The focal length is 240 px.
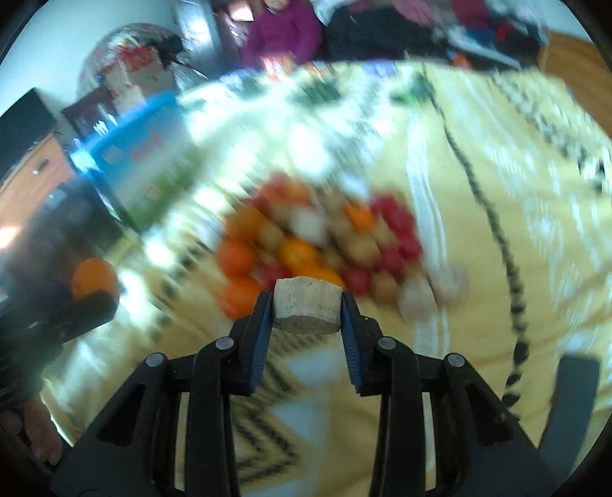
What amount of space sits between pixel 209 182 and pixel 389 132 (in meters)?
0.317

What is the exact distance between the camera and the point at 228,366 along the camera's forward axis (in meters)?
0.067

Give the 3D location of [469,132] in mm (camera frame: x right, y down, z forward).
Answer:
(338, -225, 346)

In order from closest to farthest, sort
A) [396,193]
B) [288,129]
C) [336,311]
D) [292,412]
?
[336,311], [292,412], [396,193], [288,129]

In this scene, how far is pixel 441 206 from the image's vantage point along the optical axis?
23.2cm

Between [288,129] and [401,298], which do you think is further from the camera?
[288,129]

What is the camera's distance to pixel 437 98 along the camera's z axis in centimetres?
48.3

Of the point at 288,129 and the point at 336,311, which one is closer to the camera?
the point at 336,311

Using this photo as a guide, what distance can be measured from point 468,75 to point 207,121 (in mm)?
1052

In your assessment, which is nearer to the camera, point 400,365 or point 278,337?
point 400,365

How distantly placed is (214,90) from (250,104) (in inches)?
18.39

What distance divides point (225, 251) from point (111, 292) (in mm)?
126

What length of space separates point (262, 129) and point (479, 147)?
41.0 centimetres

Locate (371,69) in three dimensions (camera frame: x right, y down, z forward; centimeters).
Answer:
(25.4, -63.7, 66.3)

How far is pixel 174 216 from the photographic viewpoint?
0.288m

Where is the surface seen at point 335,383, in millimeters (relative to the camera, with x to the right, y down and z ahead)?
(24, 100, 145)

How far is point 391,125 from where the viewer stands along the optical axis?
0.385m

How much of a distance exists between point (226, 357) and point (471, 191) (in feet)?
1.059

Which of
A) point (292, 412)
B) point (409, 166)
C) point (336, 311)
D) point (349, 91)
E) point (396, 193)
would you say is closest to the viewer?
point (336, 311)

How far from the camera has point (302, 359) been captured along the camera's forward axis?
0.164 meters

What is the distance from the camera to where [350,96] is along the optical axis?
53.5cm

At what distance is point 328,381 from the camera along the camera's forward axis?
14.8 centimetres

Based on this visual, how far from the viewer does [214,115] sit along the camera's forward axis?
565 mm
